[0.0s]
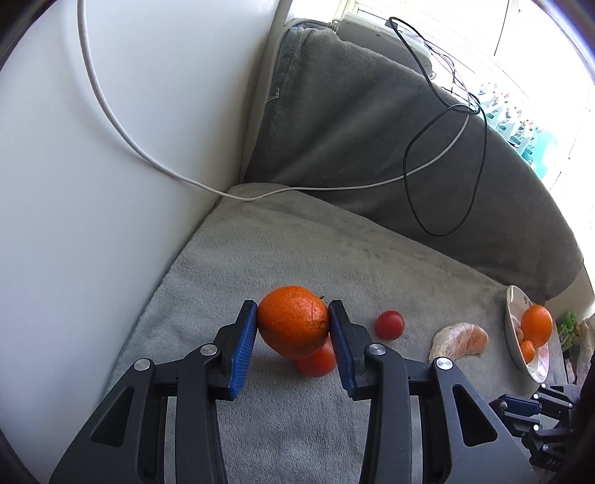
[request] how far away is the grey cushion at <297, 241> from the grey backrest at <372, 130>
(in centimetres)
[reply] 14.8 centimeters.
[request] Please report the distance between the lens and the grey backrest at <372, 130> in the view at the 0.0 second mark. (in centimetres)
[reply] 21.7 centimeters.
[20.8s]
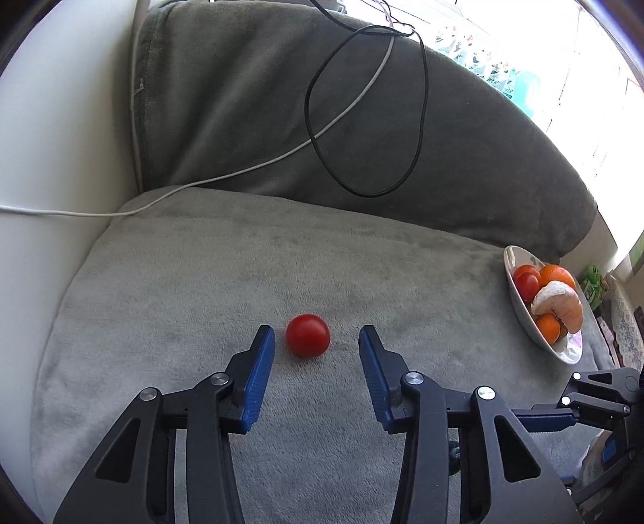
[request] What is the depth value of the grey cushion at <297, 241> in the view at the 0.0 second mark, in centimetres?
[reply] 22.0 centimeters.
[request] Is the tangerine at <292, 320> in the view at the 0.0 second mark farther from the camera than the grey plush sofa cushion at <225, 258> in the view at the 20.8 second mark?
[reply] No.
